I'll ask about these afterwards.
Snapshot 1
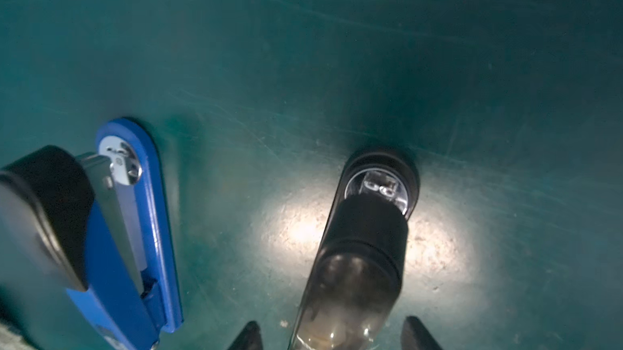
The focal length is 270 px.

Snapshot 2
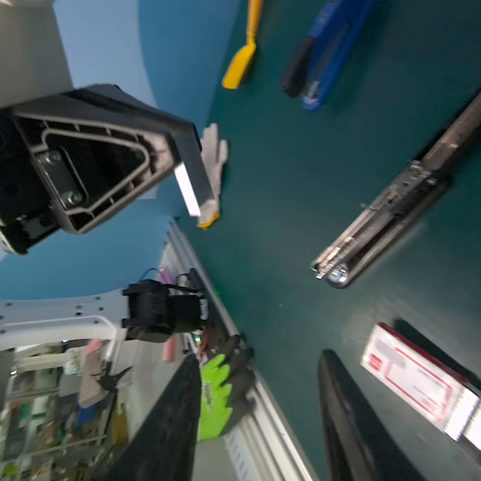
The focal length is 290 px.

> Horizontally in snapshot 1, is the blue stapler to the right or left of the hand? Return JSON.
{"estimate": "left"}
